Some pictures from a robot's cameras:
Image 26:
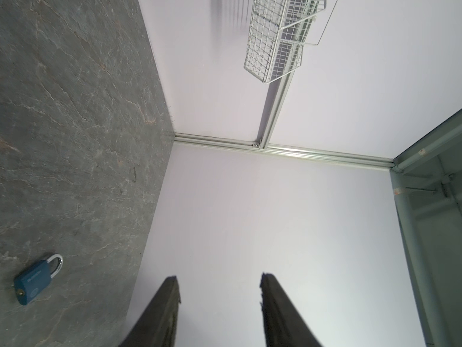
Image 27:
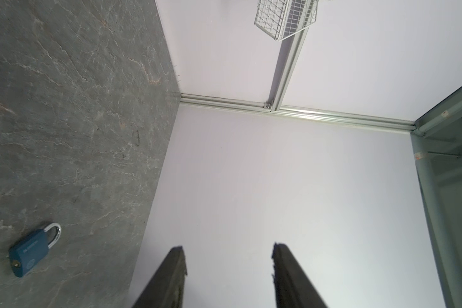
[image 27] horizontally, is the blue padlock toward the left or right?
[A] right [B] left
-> [B]
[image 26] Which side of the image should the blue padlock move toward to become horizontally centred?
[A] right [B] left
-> [A]
